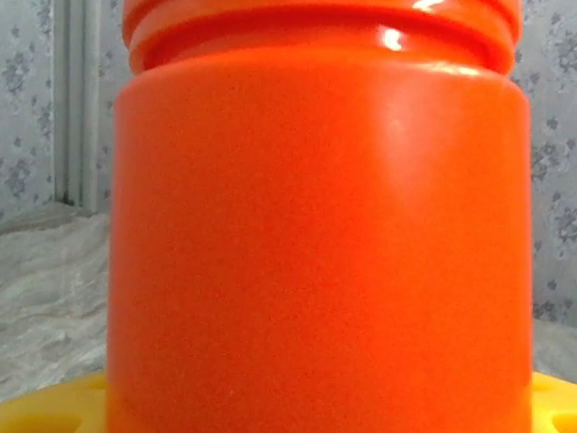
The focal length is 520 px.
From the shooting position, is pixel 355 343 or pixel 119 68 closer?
pixel 355 343

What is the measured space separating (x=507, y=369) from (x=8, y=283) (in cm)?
53.6

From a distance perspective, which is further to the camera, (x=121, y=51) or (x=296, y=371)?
(x=121, y=51)

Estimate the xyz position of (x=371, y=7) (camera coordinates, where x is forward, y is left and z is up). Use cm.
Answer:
(4.8, -0.8, 2.0)

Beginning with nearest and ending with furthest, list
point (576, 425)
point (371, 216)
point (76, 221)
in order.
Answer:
point (371, 216) → point (576, 425) → point (76, 221)

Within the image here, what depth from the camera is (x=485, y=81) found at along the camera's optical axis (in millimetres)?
51

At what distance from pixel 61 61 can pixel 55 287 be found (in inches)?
12.39

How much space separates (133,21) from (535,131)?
61.1 cm

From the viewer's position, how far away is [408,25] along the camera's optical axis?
0.168 feet

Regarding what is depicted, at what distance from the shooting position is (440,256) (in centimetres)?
4.9

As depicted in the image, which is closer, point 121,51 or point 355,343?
point 355,343

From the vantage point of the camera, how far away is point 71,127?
0.700m

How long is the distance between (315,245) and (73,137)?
72.9 cm

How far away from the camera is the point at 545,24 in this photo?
548 mm

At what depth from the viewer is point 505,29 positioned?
2.32 inches

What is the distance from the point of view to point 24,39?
609 mm

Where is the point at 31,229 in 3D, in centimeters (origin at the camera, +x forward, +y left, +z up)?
(61.0, 29.6, -1.5)

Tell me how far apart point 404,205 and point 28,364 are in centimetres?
43.5

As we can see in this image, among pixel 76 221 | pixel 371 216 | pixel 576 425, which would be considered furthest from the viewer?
pixel 76 221

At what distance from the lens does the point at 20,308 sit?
18.59 inches

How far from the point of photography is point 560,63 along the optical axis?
55.7 centimetres

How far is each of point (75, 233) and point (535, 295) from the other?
56.3 cm

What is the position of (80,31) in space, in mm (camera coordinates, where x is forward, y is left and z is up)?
(656, 262, 234)
